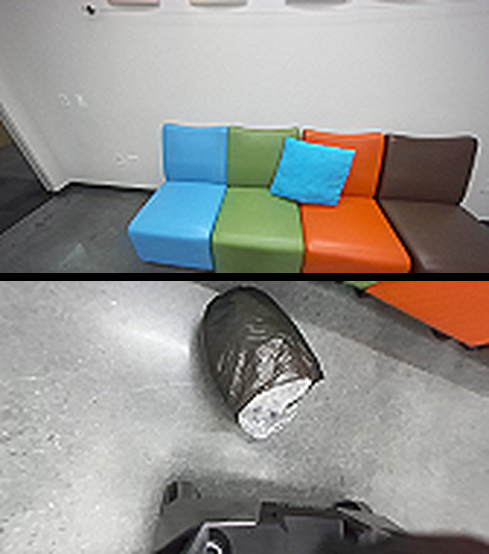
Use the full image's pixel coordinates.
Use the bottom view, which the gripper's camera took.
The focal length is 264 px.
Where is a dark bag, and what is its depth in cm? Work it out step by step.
Position in the image: (254, 355)
Edge pixels: (217, 380), (300, 333)
Span in pixels = sqrt((300 - 217)**2 + (380 - 333)**2) = 95 px
Physical span ~ 23.6 cm
Distance from the camera = focal length * physical span / span in pixels = 264 * 23.6 / 95 = 65.6 cm
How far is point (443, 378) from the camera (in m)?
1.190
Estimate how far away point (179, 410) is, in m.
0.745
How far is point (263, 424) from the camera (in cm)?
80.6
